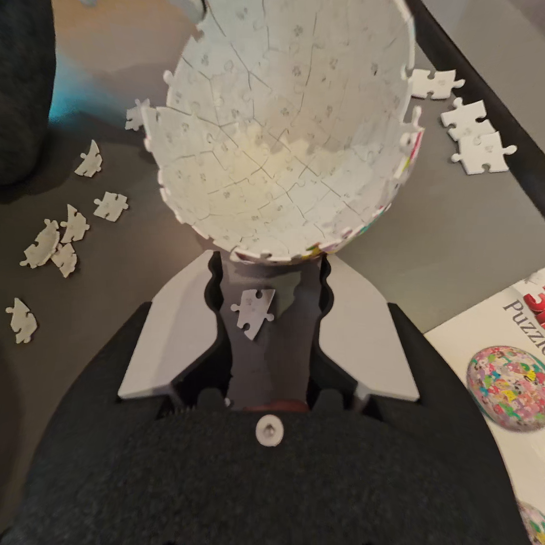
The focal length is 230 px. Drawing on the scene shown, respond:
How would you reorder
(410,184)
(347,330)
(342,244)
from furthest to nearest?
(410,184), (342,244), (347,330)

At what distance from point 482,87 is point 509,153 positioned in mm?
62

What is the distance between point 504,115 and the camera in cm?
16.8

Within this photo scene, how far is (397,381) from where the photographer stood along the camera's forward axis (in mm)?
63

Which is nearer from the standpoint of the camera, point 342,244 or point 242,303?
point 342,244

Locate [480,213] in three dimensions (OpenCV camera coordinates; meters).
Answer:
(0.143, -0.041, 0.157)

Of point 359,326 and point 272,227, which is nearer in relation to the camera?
point 359,326

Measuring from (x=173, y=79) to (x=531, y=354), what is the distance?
0.253 meters

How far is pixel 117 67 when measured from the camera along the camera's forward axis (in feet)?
0.894

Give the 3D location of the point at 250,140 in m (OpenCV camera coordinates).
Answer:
(-0.015, -0.087, 0.150)

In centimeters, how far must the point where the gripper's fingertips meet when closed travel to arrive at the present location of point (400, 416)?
10.3

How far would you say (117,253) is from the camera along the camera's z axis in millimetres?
214

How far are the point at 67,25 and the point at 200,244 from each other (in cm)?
39.9

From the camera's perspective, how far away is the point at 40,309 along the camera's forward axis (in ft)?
0.713

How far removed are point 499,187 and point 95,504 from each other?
243mm

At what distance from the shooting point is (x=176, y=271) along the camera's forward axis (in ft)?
0.647

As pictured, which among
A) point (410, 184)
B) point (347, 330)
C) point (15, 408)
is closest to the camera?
point (347, 330)

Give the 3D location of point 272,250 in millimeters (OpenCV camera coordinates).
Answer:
(0, -12, 123)

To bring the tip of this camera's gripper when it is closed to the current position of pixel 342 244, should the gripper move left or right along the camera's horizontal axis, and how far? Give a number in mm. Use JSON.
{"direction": "right", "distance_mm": 33}

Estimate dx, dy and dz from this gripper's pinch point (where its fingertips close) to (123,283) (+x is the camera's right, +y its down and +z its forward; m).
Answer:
(-0.133, 0.021, 0.062)

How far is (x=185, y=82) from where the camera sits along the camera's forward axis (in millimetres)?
121

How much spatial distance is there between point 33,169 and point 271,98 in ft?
0.976

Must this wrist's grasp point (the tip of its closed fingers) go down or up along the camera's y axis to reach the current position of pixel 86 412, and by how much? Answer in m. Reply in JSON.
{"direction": "down", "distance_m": 0.044}

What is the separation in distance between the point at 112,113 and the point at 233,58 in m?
0.218

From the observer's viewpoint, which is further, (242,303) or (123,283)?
(123,283)

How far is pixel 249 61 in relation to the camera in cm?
12.5

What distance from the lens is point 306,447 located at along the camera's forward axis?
47 millimetres
